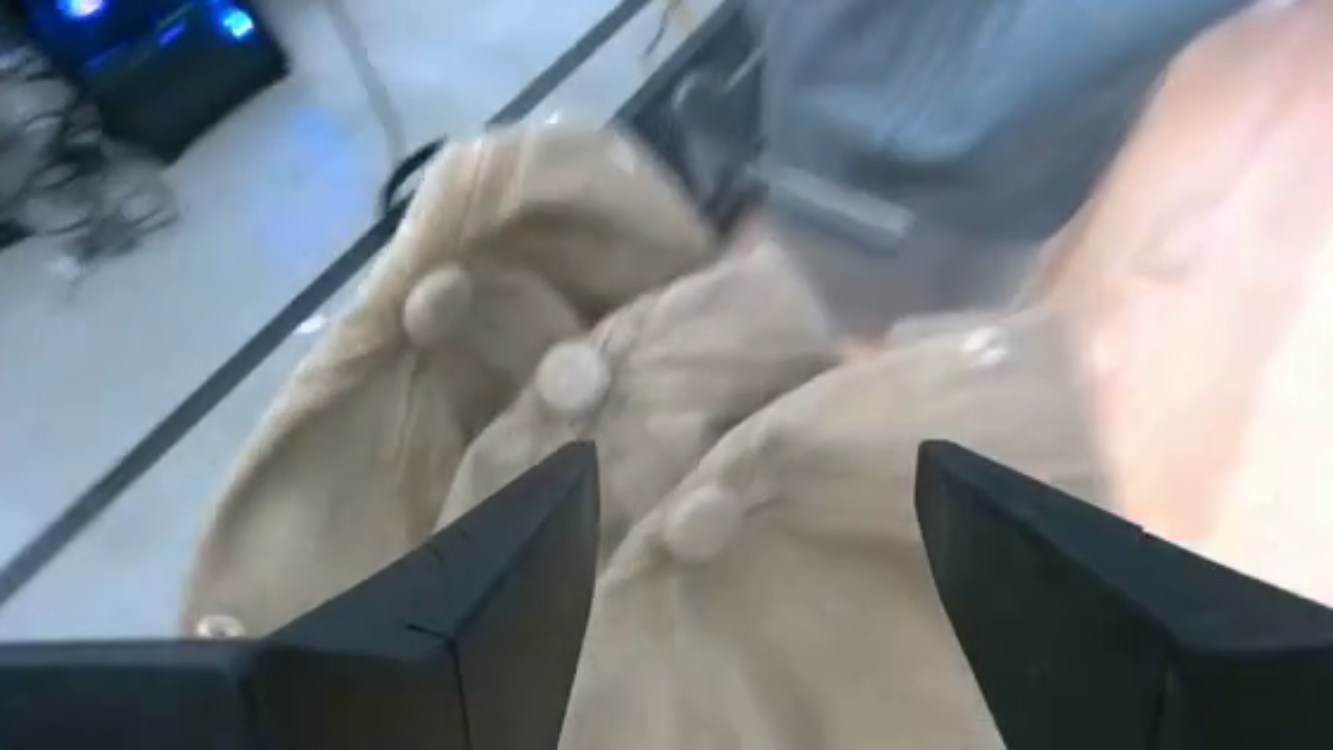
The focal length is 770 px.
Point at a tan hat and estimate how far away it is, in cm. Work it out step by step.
Location: (553, 226)
Edges: (188, 587), (635, 148)
Span in the image = sqrt((635 - 188)^2 + (587 - 148)^2) = 627 px
Physical span ≈ 13.6 cm
Distance = focal length * physical span / span in the image = 770 * 13.6 / 627 = 16.7 cm
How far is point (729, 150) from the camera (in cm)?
33.7
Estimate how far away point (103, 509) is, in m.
1.401
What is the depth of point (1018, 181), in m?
0.269
